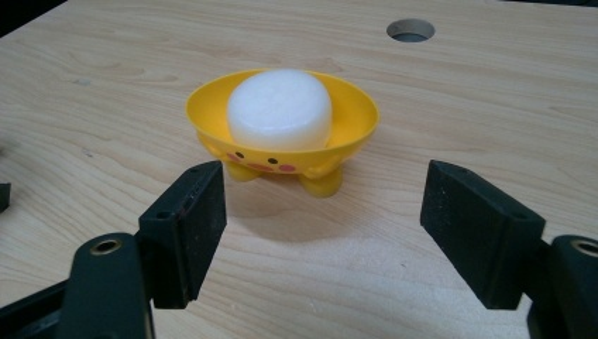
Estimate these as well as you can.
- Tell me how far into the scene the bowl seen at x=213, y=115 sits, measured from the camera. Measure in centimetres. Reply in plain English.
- The z-distance from the camera to the bowl seen at x=213, y=115 is 21.9 cm.
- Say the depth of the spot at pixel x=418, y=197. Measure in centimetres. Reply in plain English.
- The image puts the spot at pixel x=418, y=197 at a depth of 20.5 cm.
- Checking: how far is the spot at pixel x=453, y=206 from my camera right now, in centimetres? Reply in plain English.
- Along the camera's viewing axis, the spot at pixel x=453, y=206 is 8.7 cm out.
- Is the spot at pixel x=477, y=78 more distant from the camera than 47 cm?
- no
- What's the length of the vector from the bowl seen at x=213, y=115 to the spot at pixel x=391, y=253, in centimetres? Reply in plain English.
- distance from the bowl seen at x=213, y=115 to the spot at pixel x=391, y=253 is roughly 15.1 cm
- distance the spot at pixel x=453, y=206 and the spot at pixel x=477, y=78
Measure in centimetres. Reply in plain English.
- The direct distance between the spot at pixel x=453, y=206 and the spot at pixel x=477, y=78 works out to 23.8 cm.
